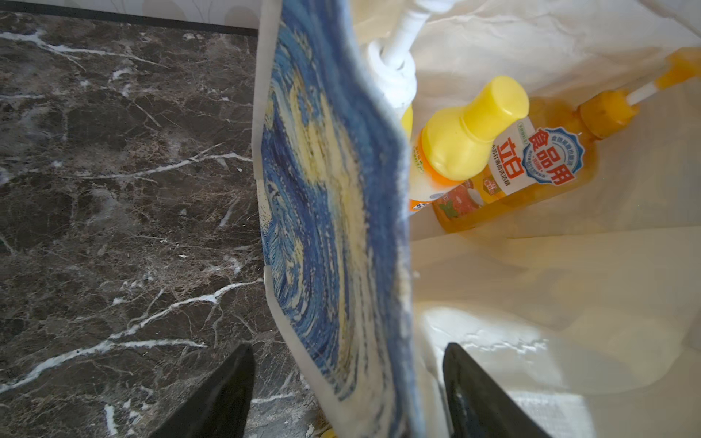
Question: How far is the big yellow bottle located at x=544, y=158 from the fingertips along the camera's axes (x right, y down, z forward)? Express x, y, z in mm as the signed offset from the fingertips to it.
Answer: (192, -105, 143)

